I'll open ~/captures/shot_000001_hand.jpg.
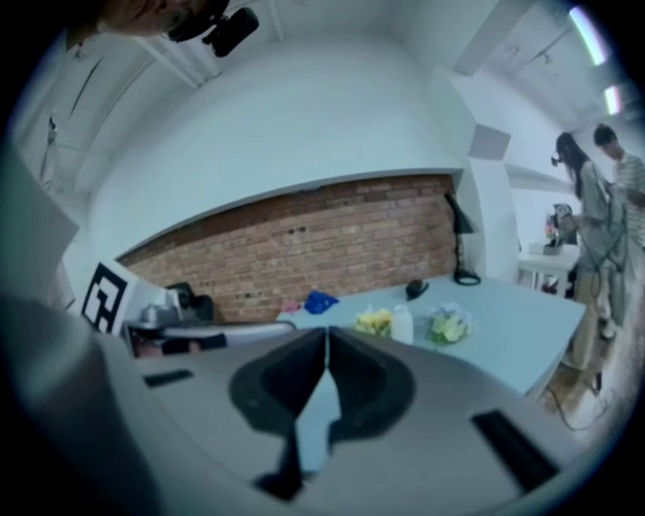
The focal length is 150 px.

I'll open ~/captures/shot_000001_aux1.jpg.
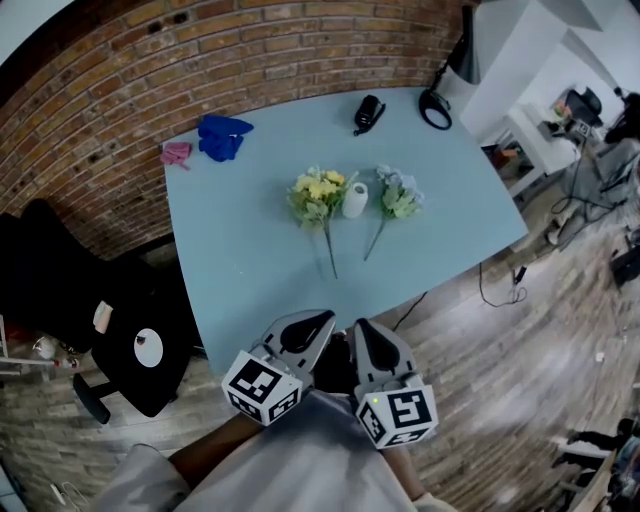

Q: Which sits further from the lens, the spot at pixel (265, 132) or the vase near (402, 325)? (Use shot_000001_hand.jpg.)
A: The spot at pixel (265, 132)
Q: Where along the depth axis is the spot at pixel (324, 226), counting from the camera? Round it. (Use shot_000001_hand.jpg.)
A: Roughly 88 cm
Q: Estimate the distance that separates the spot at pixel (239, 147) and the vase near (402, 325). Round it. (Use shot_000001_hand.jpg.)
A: Roughly 117 cm
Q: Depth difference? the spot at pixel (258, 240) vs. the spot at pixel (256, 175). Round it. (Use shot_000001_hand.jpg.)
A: Roughly 16 cm
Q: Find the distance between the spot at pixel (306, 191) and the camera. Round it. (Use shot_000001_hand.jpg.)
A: Roughly 87 cm
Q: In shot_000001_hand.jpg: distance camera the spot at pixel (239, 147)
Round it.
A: Roughly 73 cm
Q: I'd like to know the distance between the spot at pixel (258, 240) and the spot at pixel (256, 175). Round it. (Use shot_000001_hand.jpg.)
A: Roughly 38 cm
